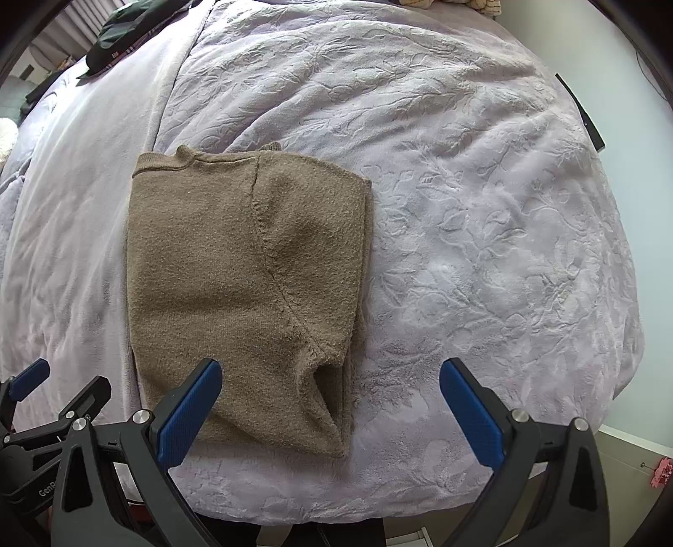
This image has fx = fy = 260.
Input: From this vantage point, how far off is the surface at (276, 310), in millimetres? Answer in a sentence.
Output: The surface at (276, 310) is at a depth of 169 millimetres.
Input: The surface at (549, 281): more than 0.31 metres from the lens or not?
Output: No
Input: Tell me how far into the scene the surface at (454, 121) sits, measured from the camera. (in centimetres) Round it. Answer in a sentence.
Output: In this image, the depth of the surface at (454, 121) is roughly 21 centimetres.
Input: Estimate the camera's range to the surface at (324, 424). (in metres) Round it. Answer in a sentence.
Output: The surface at (324, 424) lies at roughly 0.15 metres from the camera.
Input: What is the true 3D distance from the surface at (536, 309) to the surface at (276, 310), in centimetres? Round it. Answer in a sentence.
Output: The 3D distance between the surface at (536, 309) and the surface at (276, 310) comes to 23 centimetres.
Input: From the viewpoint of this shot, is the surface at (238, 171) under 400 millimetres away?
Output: Yes
